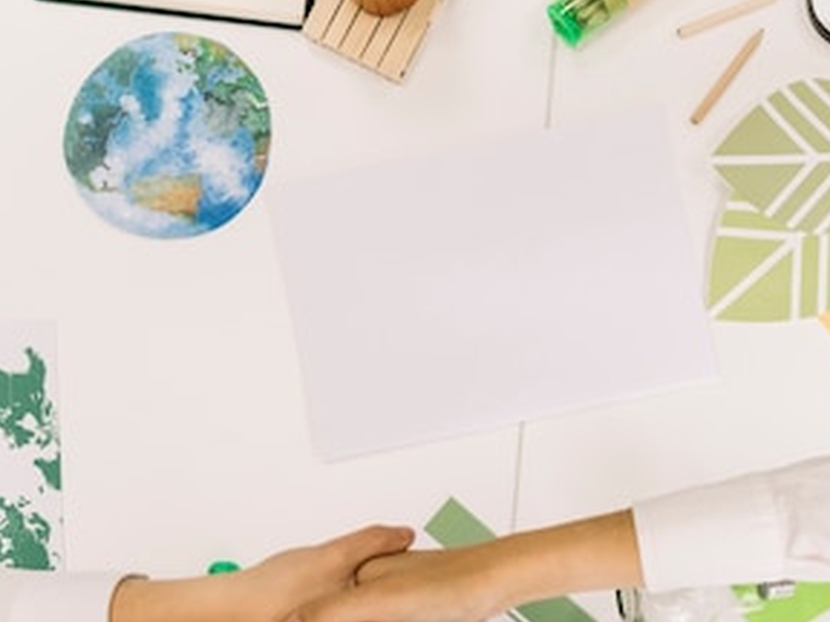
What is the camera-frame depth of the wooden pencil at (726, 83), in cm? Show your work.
Edge pixels: (764, 28), (692, 125)
Actual size across the view ≈ 10.0 cm
Size in pixels = √((764 − 692)² + (125 − 28)²) = 121 px
Focal length ≈ 1340 px
Distance from the camera = focal length × actual size / size in pixels = 1340 × 10.0 / 121 = 110.7 cm
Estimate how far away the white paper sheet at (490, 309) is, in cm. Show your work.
Edge pixels: (292, 329), (702, 239)
Actual size across the view ≈ 34.3 cm
Size in pixels = √((702 − 292)² + (329 − 239)²) = 420 px
Distance from the camera = focal length × actual size / size in pixels = 1340 × 34.3 / 420 = 109.4 cm
